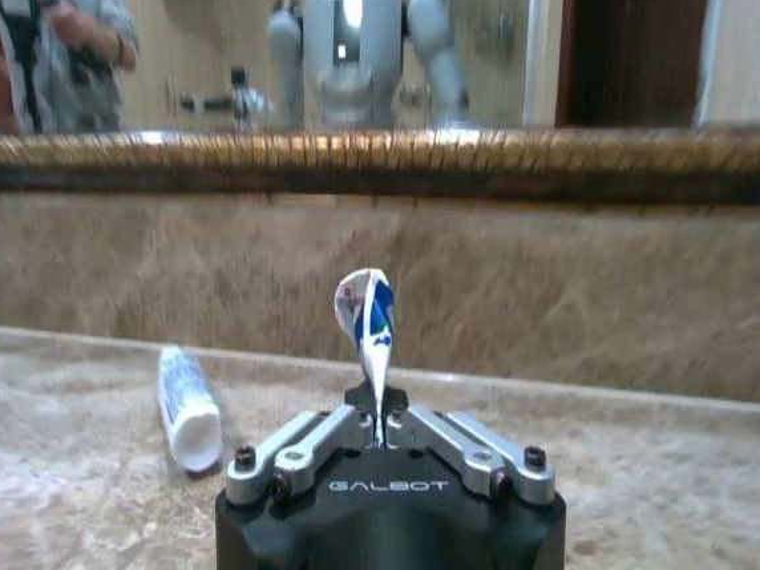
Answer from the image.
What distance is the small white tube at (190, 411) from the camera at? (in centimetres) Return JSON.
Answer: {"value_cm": 29.0}
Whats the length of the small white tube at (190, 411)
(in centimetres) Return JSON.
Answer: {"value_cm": 9.9}
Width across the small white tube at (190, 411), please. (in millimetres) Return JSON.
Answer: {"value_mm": 39}
